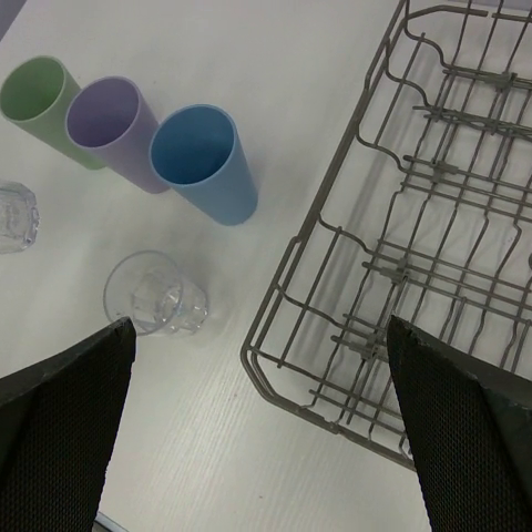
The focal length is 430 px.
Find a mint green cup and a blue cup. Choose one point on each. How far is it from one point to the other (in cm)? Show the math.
Mint green cup: at (38, 91), depth: about 51.4 cm
Blue cup: at (197, 157), depth: about 46.2 cm
Gap across the image: about 22.0 cm
Depth gap = 51.4 - 46.2 = 5.2 cm
Total distance = sqrt(gap across the image^2 + depth gap^2) = sqrt(22.0^2 + 5.2^2) = 22.6 cm
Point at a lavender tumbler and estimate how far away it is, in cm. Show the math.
Location: (112, 122)
Opposite edges: (106, 164), (146, 104)
Size in the image = sqrt((146 - 106)^2 + (164 - 104)^2) = 72 px
Physical size: about 7.5 cm
Depth = focal length * physical size / size in the image = 430 * 7.5 / 72 = 44.8 cm
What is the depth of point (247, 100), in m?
0.55
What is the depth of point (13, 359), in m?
0.52
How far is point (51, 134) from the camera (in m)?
0.48
